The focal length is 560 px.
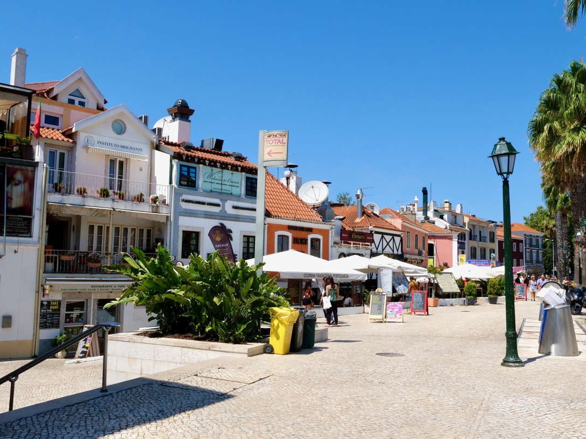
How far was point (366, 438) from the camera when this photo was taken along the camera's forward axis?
18.9 feet

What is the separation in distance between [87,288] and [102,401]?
16.7 m

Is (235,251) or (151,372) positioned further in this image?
(235,251)

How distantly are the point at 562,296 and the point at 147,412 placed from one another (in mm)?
10176

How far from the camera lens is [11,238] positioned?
19.3 meters

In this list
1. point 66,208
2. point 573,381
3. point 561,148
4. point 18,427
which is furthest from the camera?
point 66,208

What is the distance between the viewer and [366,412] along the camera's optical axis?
22.3 ft

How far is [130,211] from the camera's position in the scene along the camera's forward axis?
2468 centimetres

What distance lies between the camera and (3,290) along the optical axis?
62.2 feet

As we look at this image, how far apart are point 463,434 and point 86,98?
26.0 m

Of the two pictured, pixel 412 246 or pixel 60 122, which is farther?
pixel 412 246

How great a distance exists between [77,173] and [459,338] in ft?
55.6

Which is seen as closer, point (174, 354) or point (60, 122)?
point (174, 354)

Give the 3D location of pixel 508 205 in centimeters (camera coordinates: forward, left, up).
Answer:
(1084, -421, 27)

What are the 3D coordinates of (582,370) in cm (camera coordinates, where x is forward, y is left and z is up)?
(972, -510, -267)

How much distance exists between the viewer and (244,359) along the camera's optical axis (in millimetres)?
10411

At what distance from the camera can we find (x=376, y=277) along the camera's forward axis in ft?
117

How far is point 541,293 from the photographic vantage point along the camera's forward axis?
1261 centimetres

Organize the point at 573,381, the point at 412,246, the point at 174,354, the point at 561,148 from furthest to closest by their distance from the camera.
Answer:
the point at 412,246
the point at 561,148
the point at 174,354
the point at 573,381

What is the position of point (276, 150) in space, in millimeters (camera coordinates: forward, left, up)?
(13580, 392, 1662)

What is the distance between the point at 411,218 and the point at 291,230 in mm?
28262

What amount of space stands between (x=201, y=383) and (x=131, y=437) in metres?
2.61

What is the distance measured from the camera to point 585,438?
18.7 feet
